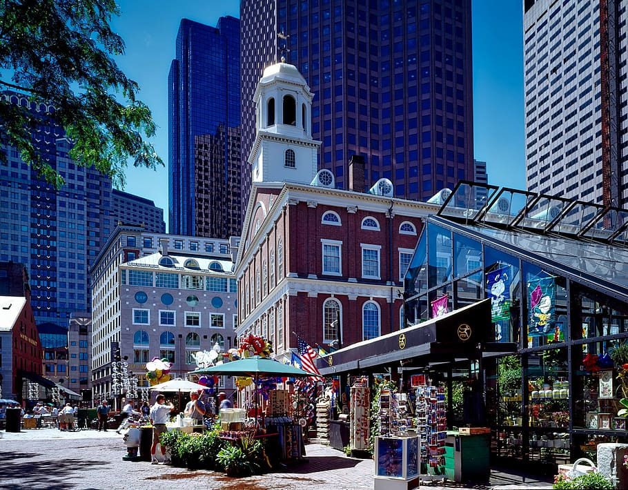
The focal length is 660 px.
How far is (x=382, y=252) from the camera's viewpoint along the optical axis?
144ft

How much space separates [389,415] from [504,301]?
4.23 meters

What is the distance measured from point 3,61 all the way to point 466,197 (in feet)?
42.6

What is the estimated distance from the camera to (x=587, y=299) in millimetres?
13445

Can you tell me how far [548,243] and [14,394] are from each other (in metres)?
58.9

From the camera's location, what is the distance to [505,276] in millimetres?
15977

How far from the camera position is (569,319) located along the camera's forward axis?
13438mm

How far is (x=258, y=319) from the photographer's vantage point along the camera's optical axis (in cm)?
5206

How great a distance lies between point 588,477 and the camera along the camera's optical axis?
8.69 metres

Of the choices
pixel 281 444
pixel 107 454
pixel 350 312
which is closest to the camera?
pixel 281 444

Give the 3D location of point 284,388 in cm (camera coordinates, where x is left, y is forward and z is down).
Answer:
(86, 1938, 423)

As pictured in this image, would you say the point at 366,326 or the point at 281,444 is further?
the point at 366,326

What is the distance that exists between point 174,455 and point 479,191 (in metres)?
11.6

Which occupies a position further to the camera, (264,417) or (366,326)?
(366,326)

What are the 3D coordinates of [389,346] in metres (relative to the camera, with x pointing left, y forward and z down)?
(-1.78, 15.54, 2.40)

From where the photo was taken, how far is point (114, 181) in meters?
14.5

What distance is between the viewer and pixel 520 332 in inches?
603

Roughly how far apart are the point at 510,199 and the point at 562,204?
2.16 metres

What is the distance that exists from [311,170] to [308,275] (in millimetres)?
13231

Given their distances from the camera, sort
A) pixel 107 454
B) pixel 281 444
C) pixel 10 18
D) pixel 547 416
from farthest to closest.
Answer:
pixel 107 454, pixel 281 444, pixel 547 416, pixel 10 18

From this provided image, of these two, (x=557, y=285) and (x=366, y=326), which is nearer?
(x=557, y=285)

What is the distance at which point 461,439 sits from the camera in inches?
515

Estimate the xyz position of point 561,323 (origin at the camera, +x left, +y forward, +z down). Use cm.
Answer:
(-527, 1404, 167)
